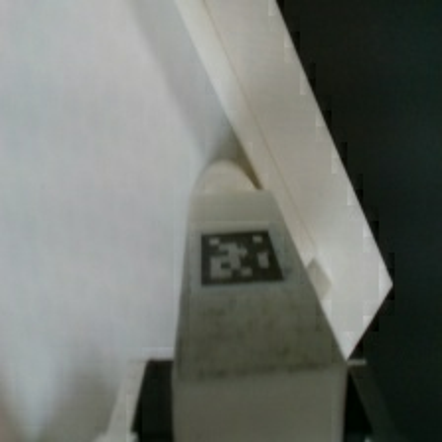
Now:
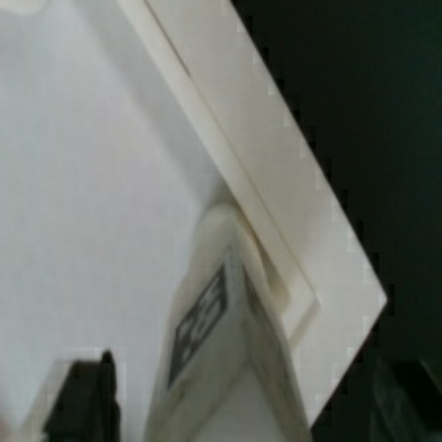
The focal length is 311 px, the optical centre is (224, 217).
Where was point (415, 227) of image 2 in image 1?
[411, 222]
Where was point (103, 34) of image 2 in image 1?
out of view
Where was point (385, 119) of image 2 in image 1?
[389, 113]
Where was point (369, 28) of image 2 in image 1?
[378, 23]
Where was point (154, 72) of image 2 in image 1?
[170, 28]
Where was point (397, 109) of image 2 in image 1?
[400, 106]
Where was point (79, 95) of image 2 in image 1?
[91, 39]
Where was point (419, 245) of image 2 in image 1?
[414, 240]
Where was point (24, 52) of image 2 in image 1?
out of view
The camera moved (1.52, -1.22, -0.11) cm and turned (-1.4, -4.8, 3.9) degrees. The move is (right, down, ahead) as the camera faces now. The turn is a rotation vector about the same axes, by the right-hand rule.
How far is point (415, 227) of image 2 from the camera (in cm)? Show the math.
Same point in image 1: (411, 222)
Lens distortion: small
With the camera's turn undone = (411, 222) rotated by (1.4, 4.8, -3.9) degrees = (448, 200)
Parallax in x = 448 - 415 = 33 px
Pixels from centre = 448 - 224 = 224 px
Depth = (focal length × move right - pixels from centre × move ahead) / parallax = (311 × 1.52 - 224 × (-0.11)) / 33 = (472.72 - (-24.64)) / 33 = 497.36 / 33 = 15.1 cm
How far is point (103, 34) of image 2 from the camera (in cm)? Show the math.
Same point in image 1: out of view, so can't triangulate
Estimated depth ≈ 13.4 cm
